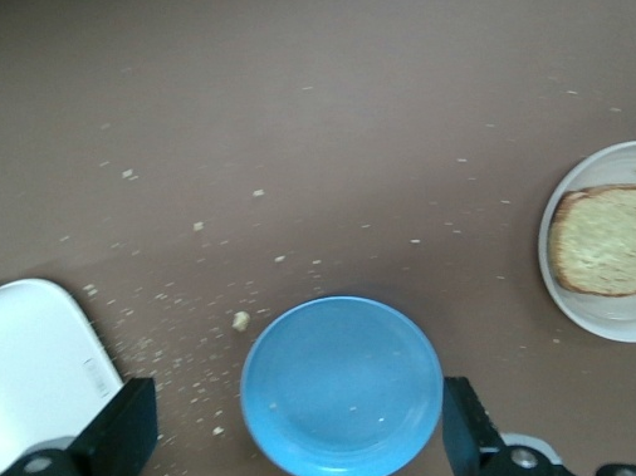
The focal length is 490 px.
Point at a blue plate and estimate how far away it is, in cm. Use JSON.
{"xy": [343, 377], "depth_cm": 49.6}
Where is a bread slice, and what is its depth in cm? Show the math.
Location: (622, 236)
Edges: (623, 185), (623, 295)
Size in pixels = 295 − 185 = 110 px
Real size ≈ 10.8 cm
Depth = focal length × real size / size in pixels = 490 × 10.8 / 110 = 48.1 cm
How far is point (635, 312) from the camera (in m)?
0.486
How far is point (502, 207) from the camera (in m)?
0.486
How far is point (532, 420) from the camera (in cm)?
50.7
